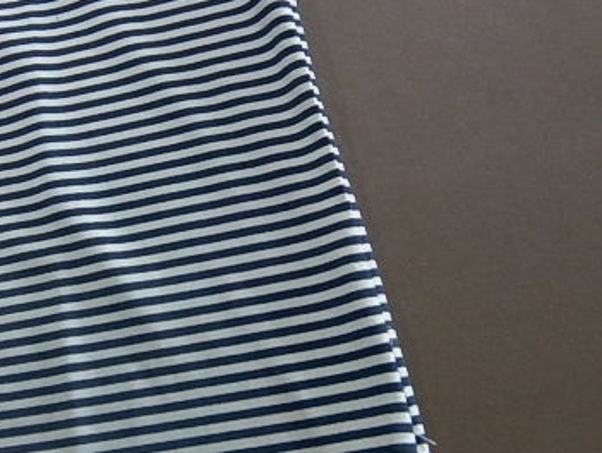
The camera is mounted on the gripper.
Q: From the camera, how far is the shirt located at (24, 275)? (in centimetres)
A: Close to 29.1 cm.
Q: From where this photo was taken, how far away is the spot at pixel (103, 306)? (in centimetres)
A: I'd say 28.5 cm.
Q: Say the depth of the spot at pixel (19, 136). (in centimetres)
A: It's roughly 30.8 cm from the lens.
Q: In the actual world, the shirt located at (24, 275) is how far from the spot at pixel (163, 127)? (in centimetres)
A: Looks like 7.6 cm.
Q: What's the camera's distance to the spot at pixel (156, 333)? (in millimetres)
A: Somewhere near 280 mm.
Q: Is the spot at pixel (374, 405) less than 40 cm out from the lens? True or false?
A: true
